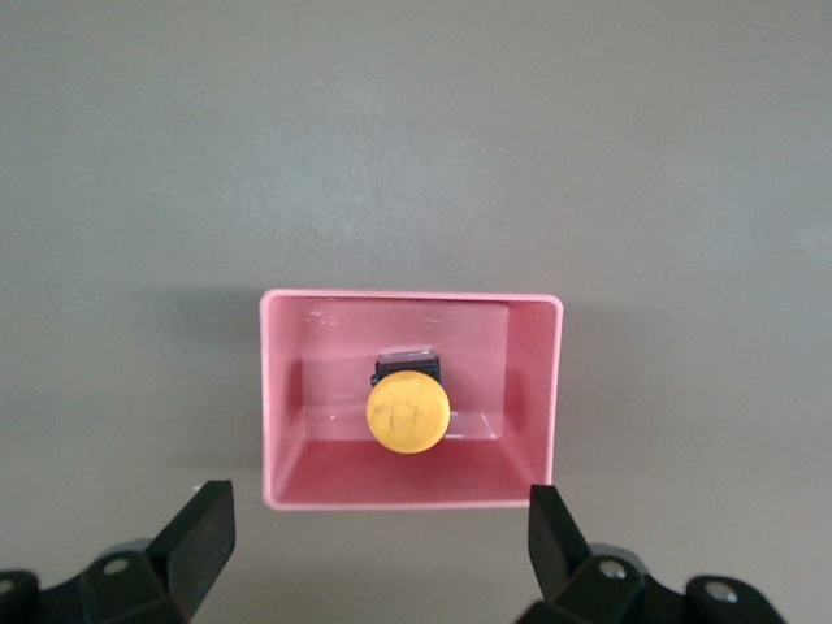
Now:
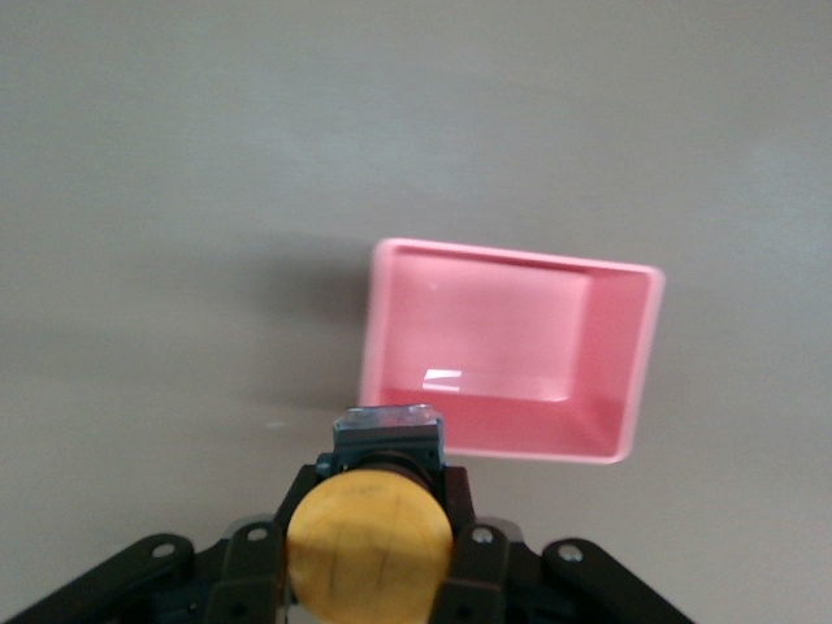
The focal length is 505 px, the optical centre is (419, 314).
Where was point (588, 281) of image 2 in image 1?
[506, 312]
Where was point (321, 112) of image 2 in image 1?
[211, 161]
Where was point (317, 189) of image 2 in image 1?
[214, 239]
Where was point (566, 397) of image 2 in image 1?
[497, 433]
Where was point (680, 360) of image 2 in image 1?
[616, 385]
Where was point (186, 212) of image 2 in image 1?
[80, 273]
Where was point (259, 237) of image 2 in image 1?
[158, 293]
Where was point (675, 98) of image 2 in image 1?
[576, 117]
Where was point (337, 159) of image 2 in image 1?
[232, 207]
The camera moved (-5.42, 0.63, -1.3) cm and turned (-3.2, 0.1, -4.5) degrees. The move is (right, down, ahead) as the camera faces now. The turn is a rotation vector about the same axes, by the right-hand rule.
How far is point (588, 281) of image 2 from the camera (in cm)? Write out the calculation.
Match in image 1: (506, 312)
Lens distortion: small
With the camera's turn undone = (506, 312) rotated by (3.2, -0.1, 4.5) degrees = (506, 291)
Shift in x = 506 - 588 = -82 px
Pixels from centre = 506 - 419 = 87 px
Depth = (focal length × move right - pixels from centre × move ahead) / shift = (505 × (-5.42) - 87 × (-1.3)) / (-82) = (-2737.1 - (-113.1)) / (-82) = -2624 / (-82) = 32.0 cm
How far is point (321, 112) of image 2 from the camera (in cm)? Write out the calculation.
Match in image 1: (211, 161)
Lens distortion: small
With the camera's turn undone = (211, 161) rotated by (3.2, -0.1, 4.5) degrees = (220, 113)
Shift in x = 220 - 321 = -101 px
Pixels from centre = 220 - 419 = -199 px
Depth = (focal length × move right - pixels from centre × move ahead) / shift = (505 × (-5.42) - (-199) × (-1.3)) / (-101) = (-2737.1 - 258.7) / (-101) = -2995.8 / (-101) = 29.7 cm
